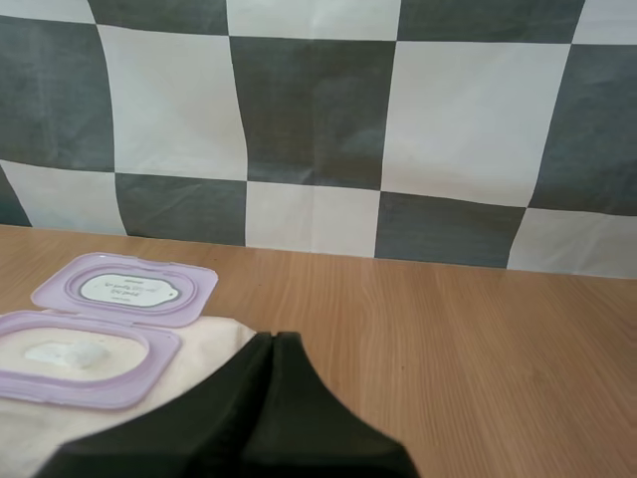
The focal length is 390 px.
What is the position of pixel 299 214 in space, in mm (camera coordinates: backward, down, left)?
(-457, -33, 26)

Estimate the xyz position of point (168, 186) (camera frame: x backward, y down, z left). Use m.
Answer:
(-0.455, -0.066, 0.180)

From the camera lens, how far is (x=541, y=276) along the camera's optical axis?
0.444m

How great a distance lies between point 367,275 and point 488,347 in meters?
0.143

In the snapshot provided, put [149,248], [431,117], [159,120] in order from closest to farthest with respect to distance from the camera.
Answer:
[431,117]
[159,120]
[149,248]

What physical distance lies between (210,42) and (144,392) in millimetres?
320

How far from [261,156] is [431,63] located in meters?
0.198

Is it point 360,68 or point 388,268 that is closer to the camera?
point 360,68

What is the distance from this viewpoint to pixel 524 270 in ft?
1.485

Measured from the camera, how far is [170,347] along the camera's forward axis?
0.225 meters

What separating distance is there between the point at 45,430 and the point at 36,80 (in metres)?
0.396

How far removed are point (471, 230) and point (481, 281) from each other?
2.29 inches

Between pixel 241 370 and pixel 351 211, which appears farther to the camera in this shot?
pixel 351 211

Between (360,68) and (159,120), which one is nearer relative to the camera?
(360,68)

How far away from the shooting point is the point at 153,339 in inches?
8.96

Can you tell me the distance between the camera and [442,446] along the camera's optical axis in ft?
0.833

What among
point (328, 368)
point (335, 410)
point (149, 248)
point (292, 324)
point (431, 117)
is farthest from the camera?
point (149, 248)

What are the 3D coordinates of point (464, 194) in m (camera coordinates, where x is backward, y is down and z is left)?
(-0.416, -0.052, -0.155)

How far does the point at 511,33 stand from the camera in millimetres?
338

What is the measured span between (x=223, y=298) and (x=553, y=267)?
375mm

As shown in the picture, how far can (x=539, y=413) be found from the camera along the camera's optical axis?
0.918 feet

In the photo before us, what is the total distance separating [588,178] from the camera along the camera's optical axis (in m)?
0.386

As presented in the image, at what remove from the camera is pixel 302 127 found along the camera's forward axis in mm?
405
